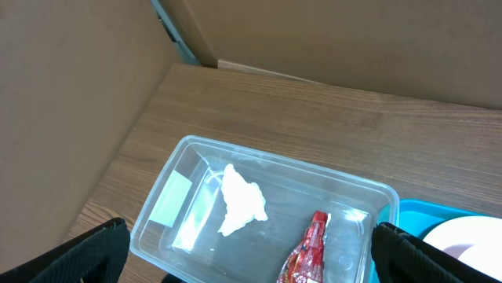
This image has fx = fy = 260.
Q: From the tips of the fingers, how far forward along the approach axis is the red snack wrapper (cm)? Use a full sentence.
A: Counting only the direction the gripper points, the red snack wrapper is ahead of the jaw tips by 16.2 cm.
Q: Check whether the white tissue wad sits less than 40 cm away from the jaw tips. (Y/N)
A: Y
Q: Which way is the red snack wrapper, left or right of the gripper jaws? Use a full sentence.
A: With the gripper as reference, the red snack wrapper sits to the right.
